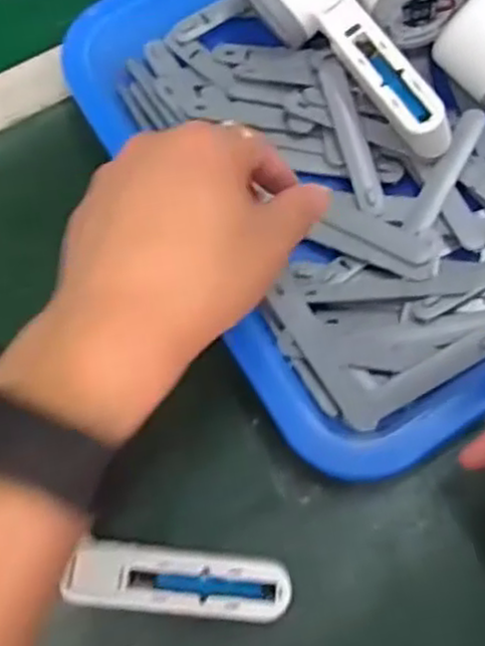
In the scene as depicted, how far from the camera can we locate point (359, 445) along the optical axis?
1.164 feet

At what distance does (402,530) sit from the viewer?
0.375 m

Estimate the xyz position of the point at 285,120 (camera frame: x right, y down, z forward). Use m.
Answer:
(0.026, -0.121, 0.423)

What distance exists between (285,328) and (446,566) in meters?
0.140

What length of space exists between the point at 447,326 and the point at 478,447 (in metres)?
0.075

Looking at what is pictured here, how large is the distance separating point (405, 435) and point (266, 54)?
24.6 centimetres

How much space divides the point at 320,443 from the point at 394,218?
13.3 cm

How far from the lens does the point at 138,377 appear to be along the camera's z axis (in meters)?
0.229

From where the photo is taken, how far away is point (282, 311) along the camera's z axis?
0.383 m

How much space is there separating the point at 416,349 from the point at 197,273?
6.69 inches

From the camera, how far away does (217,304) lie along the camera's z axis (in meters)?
0.253

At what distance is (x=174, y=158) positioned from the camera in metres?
0.261

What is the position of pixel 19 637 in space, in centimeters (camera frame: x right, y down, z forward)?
(-6.2, 8.6, 22.1)

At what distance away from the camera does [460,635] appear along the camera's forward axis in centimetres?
36.0

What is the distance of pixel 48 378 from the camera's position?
0.228 m

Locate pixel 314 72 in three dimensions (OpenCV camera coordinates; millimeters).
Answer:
(43, -150, 422)

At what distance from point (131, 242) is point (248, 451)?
0.179 m

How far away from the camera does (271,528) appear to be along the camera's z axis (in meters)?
0.380
